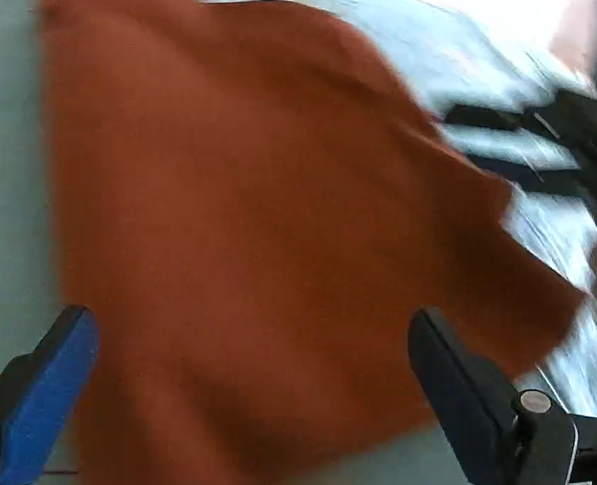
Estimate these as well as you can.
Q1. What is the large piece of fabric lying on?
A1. The fabric is lying on a grey-green surface.

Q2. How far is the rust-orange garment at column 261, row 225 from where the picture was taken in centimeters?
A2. around 19.3 cm

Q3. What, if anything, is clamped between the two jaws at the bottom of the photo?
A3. Nothing; the jaws are apart

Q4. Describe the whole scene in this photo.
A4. A rust-orange piece of fabric is spread across a grey-green surface, with shiny, pale silvery material at the upper right. Two dark gripper jaws, the left one with a blue face, show at the bottom, and more black mechanical parts reach in from the right. The picture is rather blurry.

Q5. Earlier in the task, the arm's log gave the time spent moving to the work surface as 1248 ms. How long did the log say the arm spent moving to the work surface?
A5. The log said it spent 1248 ms moving there.

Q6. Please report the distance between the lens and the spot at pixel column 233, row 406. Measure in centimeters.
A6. around 14.5 cm

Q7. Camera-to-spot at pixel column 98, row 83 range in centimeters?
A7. around 18.5 cm

